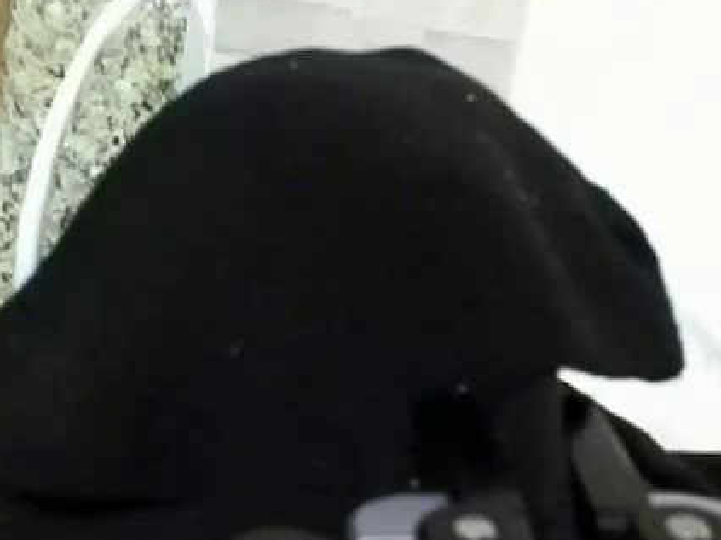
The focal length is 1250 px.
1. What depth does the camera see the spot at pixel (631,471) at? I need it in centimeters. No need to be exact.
15 cm
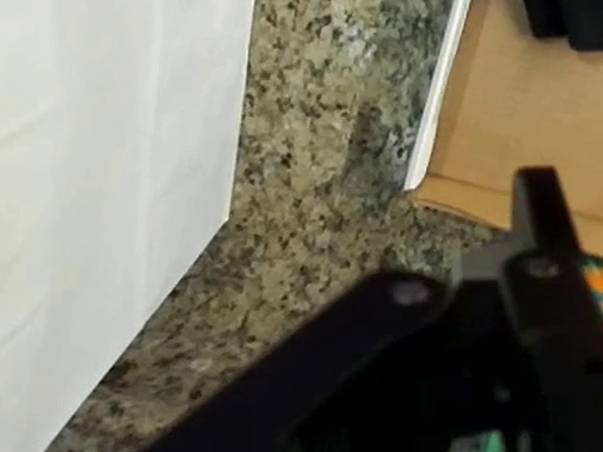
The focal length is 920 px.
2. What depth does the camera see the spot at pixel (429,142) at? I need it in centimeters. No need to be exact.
57 cm
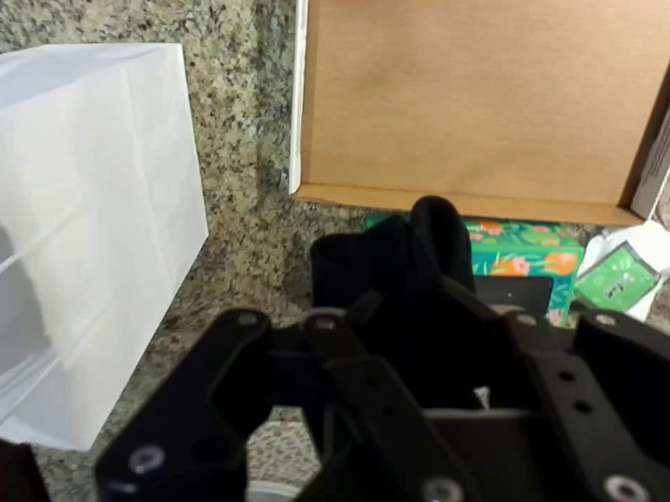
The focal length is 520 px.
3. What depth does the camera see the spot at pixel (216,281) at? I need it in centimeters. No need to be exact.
67 cm
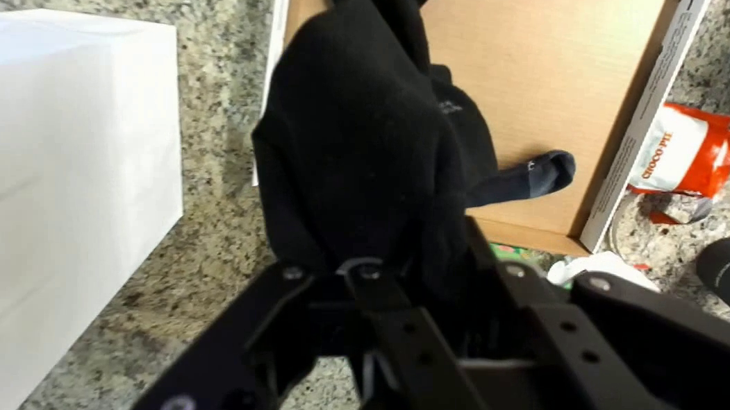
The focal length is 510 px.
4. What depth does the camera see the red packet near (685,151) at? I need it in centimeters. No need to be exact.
55 cm
